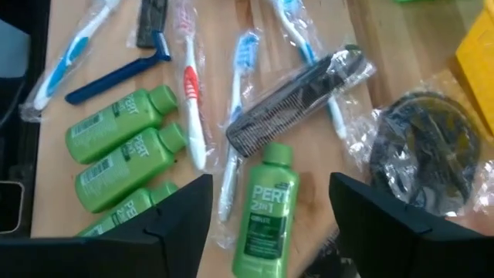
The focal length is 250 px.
Which side would I find the black comb on relative to my fingers, left or right? -> Right
Distance between end-effector fingertips and the lone green bottle? Roughly is fine. -> Approximately 65 mm
Ignoring left-right and up-down, how far ahead of the fingers along the tool axis is the black comb? Roughly is fine. -> Approximately 102 mm
